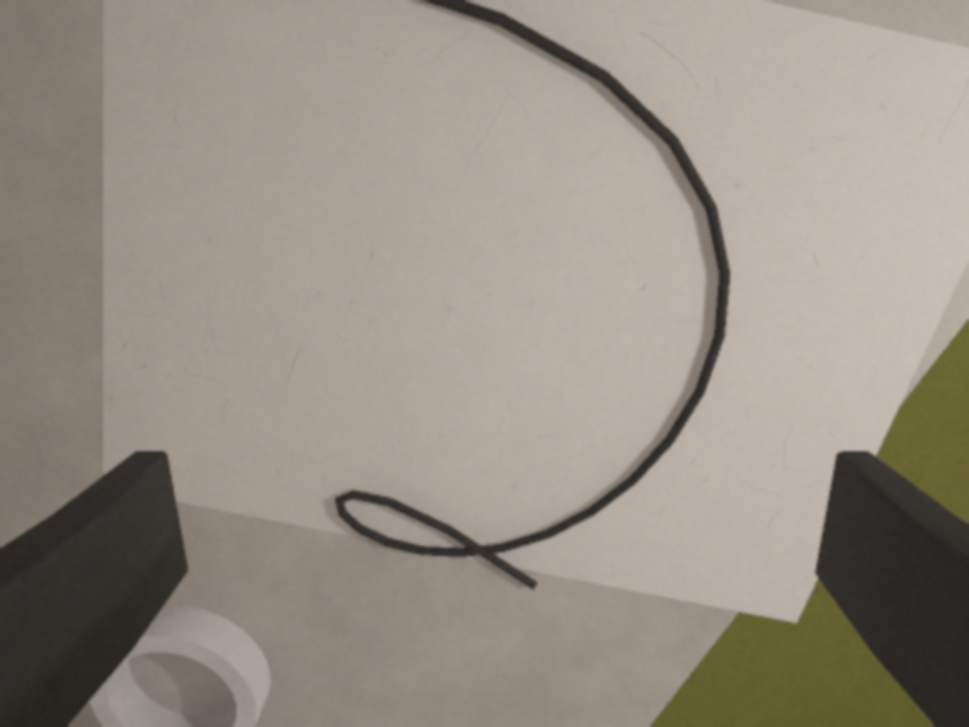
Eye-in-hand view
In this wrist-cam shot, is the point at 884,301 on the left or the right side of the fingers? Right.
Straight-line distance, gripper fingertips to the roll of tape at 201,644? 33.8 centimeters.
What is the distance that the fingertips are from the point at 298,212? 24.0 centimeters.
